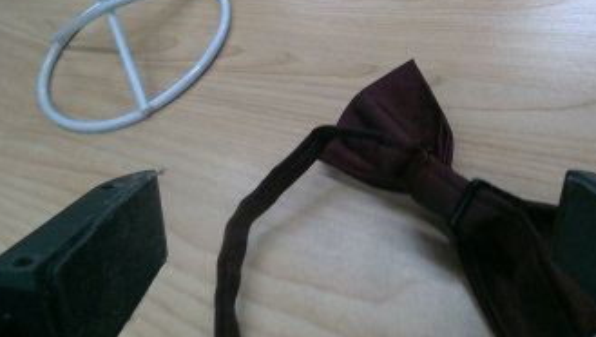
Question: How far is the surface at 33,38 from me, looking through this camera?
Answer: Around 30.8 centimeters.

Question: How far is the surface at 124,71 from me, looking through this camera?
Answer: Around 25.4 centimeters.

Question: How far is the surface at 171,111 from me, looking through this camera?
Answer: Around 22.5 centimeters.

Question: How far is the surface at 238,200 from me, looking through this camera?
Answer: Around 18.4 centimeters.

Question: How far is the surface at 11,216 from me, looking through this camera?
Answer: Around 22.0 centimeters.

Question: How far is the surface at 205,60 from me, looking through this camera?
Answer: Around 22.9 centimeters.

